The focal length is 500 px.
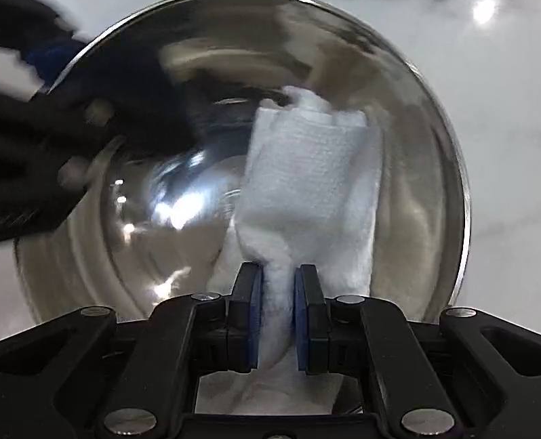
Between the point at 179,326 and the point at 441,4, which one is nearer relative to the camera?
the point at 179,326

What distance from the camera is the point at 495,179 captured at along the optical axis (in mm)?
202

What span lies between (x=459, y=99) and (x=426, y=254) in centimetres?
8.9

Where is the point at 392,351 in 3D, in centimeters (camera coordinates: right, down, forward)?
(1.9, 2.2, 7.9)

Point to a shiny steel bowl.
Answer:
(147, 193)

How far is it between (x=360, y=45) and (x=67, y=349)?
12.2 cm

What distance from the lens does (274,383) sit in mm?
140

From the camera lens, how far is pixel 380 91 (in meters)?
0.155

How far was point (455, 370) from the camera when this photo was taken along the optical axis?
82 millimetres

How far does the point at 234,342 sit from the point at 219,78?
9.9cm

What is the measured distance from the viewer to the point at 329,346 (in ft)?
0.323

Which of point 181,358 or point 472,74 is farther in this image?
point 472,74

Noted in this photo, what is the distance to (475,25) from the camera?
0.694ft

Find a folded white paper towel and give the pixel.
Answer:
(310, 166)

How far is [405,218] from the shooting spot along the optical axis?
0.522 feet

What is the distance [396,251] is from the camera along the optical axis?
0.160 meters

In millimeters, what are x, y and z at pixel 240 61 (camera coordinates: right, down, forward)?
(-10, -52, 163)

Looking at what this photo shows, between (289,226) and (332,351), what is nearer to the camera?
(332,351)
